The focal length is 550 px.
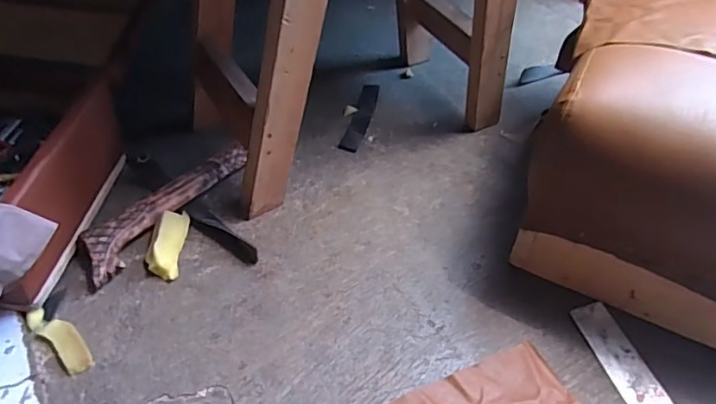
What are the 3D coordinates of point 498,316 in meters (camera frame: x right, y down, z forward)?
(0.173, 0.141, 0.672)

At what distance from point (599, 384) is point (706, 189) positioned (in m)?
0.241

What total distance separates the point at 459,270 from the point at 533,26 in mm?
667

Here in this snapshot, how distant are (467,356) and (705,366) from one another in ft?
0.920

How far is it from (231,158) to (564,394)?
21.14 inches

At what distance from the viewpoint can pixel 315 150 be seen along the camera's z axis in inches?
33.64

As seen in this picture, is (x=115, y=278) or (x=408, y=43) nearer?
(x=115, y=278)

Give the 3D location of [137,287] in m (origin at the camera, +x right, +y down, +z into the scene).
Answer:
(-0.274, 0.107, 0.672)

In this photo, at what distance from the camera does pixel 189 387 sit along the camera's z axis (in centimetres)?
59.2

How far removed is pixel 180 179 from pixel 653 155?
57.5cm

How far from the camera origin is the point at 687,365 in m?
0.639

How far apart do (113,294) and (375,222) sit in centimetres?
34.9

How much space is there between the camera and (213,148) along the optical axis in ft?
2.784

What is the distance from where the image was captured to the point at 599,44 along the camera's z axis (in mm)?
613

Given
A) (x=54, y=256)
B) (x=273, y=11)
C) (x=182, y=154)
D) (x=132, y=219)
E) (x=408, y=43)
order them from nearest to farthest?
1. (x=273, y=11)
2. (x=54, y=256)
3. (x=132, y=219)
4. (x=182, y=154)
5. (x=408, y=43)

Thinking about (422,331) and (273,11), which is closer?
(273,11)

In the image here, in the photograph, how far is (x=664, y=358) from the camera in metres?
0.640

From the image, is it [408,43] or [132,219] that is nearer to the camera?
[132,219]

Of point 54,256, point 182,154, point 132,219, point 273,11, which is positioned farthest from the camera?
point 182,154

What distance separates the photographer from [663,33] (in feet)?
1.947

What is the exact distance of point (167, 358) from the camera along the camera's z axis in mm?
614

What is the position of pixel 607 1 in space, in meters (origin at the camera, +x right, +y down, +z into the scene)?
(0.306, -0.245, 0.689)

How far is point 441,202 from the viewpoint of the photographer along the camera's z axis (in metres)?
0.795
